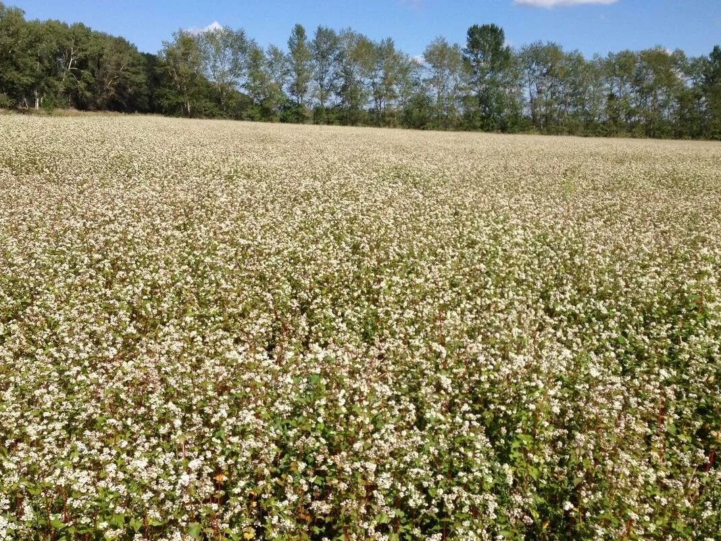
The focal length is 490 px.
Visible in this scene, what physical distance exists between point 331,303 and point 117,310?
308cm

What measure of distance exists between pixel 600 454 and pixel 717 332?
3798 millimetres

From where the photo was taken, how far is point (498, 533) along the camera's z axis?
3.76m

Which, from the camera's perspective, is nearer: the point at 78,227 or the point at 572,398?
the point at 572,398

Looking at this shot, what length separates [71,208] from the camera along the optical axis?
10987 mm

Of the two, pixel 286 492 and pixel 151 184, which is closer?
pixel 286 492

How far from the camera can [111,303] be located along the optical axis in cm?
698

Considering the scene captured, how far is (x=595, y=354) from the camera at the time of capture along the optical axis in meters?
6.62

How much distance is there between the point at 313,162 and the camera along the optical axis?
2001cm

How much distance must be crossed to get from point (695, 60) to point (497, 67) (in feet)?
88.8

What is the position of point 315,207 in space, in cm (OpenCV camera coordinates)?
(-112, -159, 1229)

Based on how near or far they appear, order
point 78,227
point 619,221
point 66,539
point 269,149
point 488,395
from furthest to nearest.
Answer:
point 269,149 > point 619,221 > point 78,227 > point 488,395 > point 66,539

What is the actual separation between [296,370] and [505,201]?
33.9 ft

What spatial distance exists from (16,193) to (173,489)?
37.6ft

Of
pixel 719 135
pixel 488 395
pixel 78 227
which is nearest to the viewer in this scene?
pixel 488 395

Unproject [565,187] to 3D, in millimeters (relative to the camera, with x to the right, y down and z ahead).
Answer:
(7309, -2952, 17536)

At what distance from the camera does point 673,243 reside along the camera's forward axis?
1072 centimetres

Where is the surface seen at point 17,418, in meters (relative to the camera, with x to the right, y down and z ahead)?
(-3.20, 1.38, 4.55)

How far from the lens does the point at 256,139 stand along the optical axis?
97.8 feet

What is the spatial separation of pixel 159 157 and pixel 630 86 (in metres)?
74.2

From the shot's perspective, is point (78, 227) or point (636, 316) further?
point (78, 227)

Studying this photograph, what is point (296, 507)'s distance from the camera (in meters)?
3.91

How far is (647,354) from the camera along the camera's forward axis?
638cm
